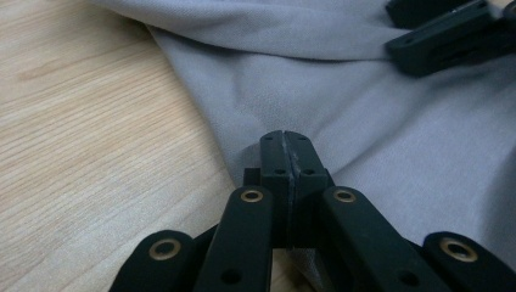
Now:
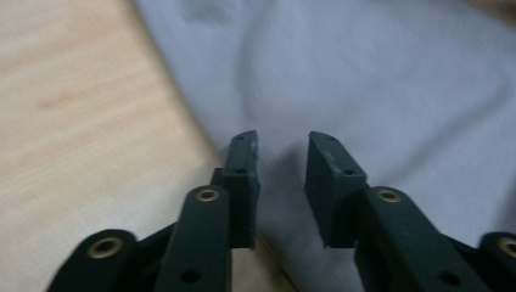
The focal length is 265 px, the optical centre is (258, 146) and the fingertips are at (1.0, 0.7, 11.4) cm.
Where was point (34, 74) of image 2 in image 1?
[13, 48]
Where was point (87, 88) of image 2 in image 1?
[70, 61]
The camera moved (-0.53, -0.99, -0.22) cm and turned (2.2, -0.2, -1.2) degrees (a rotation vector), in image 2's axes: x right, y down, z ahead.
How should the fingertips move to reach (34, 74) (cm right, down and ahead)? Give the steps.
Match in image 1: (13, 48)
Lens distortion: small
Corrected for the turn = (13, 48) rotated by (-2.2, 0.2, 1.2) degrees = (20, 55)
Disparity in y = 55 − 74 = -19 px
Pixels from centre = 55 − 146 = -91 px
Depth = (focal length × move down − pixels from centre × move ahead) / disparity = (265 × (-0.99) − (-91) × (-0.22)) / (-19) = (-262.35 − 20.02) / (-19) = -282.37 / (-19) = 14.9 cm
Right of the camera = (x − centre x) × depth / focal length = (34 − 258) × 14.9 / 265 = -12.6 cm
Down from the camera = (y − centre y) × depth / focal length = (74 − 146) × 14.9 / 265 = -4.0 cm
From the fingertips = (right, down, depth) − fingertips = (-12.6, -4.0, 14.9) − (1.0, 0.7, 11.4) = (-13.6, -4.7, 3.5) cm
Would closing now pinch that exact spot? no
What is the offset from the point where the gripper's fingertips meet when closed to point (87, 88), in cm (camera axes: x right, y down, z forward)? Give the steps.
Match in image 1: (70, 61)
Lens distortion: small
Corrected for the turn = (70, 61) rotated by (-2.2, 0.2, 1.2) degrees = (75, 68)
Disparity in y = 68 − 88 = -20 px
Pixels from centre = 68 − 146 = -78 px
Depth = (focal length × move down − pixels from centre × move ahead) / disparity = (265 × (-0.99) − (-78) × (-0.22)) / (-20) = (-262.35 − 17.16) / (-20) = -279.51 / (-20) = 14.0 cm
Right of the camera = (x − centre x) × depth / focal length = (87 − 258) × 14.0 / 265 = -9.0 cm
Down from the camera = (y − centre y) × depth / focal length = (88 − 146) × 14.0 / 265 = -3.1 cm
From the fingertips = (right, down, depth) − fingertips = (-9.0, -3.1, 14.0) − (1.0, 0.7, 11.4) = (-10.0, -3.8, 2.6) cm
Would closing now pinch that exact spot? no
